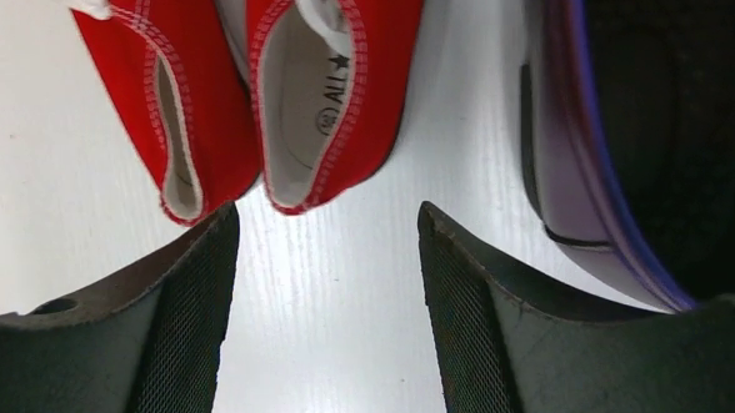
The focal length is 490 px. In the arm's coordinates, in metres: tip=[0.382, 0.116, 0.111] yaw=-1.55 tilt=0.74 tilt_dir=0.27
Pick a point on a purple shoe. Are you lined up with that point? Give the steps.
Purple shoe: pixel (666, 157)
Where the gripper would land if it went straight down: (354, 180)
Offset right in the image ≈ 0.117 m
Offset up in the image ≈ 0.010 m
Image right, in the arm's axes = (cos(yaw), sin(yaw)) = (cos(-1.55), sin(-1.55)) = (0.021, -1.000)
Image up, in the arm's axes = (-sin(yaw), cos(yaw)) = (1.000, 0.021)
Move = offset right · image right + offset up · image up = 0.117 · (0.021, -1.000) + 0.010 · (1.000, 0.021) = (0.012, -0.117) m
New position = tip + move = (0.382, 0.116) + (0.012, -0.117) = (0.394, -0.001) m
Length of the move = √(0.012² + (-0.117)²) = 0.118 m
Lined up (within 0.02 m)? 0.118 ≥ 0.02, so no
